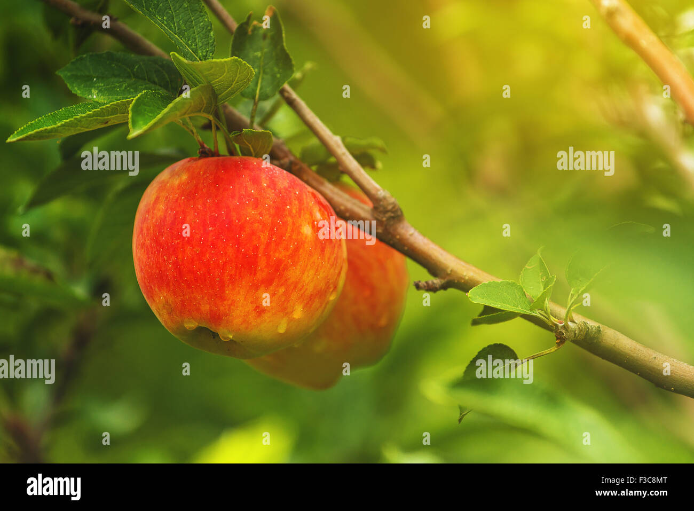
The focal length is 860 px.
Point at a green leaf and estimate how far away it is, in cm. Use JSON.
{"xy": [89, 178], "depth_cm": 36.9}
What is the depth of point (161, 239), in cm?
29.3
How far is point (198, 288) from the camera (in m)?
0.289
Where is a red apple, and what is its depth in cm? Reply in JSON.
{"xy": [235, 254], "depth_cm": 28.8}
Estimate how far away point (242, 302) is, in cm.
29.2
